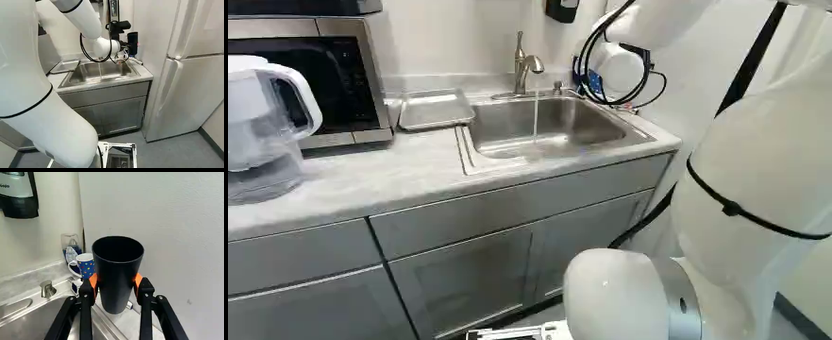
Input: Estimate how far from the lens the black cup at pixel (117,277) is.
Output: Approx. 11.7 centimetres.
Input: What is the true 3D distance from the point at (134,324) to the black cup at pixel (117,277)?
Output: Approx. 26.7 centimetres.
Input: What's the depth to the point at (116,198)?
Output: Approx. 25.0 centimetres.
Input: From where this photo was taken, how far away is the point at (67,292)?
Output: Approx. 38.3 centimetres.
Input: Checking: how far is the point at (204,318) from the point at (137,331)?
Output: Approx. 18.7 centimetres.
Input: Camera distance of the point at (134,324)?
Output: Approx. 28.5 centimetres.
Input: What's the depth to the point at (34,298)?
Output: Approx. 34.2 centimetres.
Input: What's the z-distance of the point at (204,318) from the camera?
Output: Approx. 18.4 centimetres.
